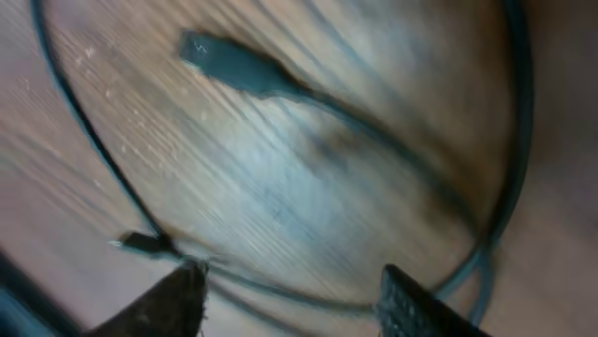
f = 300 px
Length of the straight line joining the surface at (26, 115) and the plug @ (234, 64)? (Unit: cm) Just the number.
15.7
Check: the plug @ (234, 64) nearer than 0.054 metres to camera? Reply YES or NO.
NO
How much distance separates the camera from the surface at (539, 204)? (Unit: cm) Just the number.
9.2
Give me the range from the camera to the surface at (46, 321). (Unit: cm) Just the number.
30.8
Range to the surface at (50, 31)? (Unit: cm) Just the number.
14.4
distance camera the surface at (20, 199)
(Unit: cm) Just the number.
23.4
